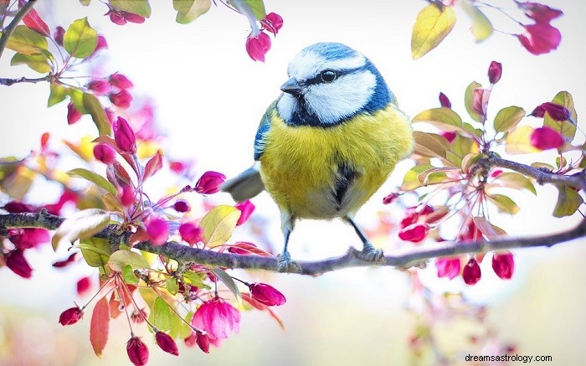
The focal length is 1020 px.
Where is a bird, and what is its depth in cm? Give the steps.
Pixel: (326, 142)
Edges: (280, 270), (359, 52)
Size in pixels = sqrt((359 - 280)**2 + (270 - 52)**2) = 232 px
Real size ~ 9.4 cm
Depth = focal length * real size / size in pixels = 1020 * 9.4 / 232 = 41.3 cm
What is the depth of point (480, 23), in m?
0.331
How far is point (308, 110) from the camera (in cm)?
40.8
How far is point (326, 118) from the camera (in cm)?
40.8
